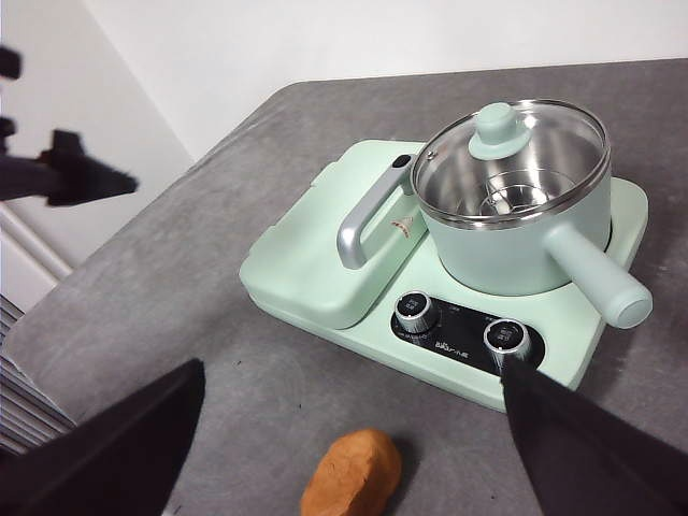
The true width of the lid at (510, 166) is 9.6 centimeters.
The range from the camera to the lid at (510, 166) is 38.8 centimeters.
